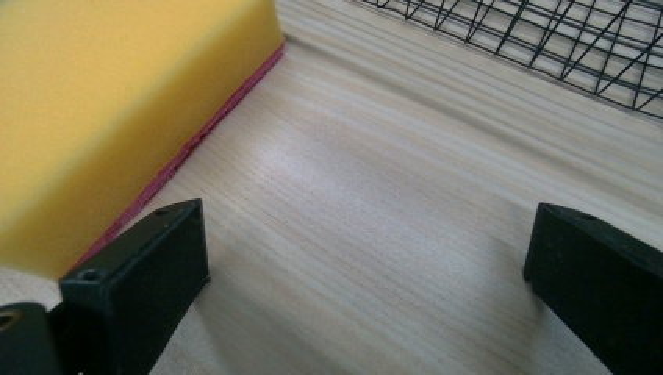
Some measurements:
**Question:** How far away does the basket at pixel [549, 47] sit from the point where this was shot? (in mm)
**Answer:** 139mm

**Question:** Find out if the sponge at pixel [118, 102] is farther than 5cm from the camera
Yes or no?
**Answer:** Yes

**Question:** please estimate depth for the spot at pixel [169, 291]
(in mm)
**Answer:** 66mm

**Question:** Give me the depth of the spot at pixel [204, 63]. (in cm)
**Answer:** 10.4cm

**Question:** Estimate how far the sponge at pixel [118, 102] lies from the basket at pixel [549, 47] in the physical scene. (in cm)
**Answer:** 15.9cm

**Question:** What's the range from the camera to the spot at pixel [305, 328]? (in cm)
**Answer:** 9.2cm

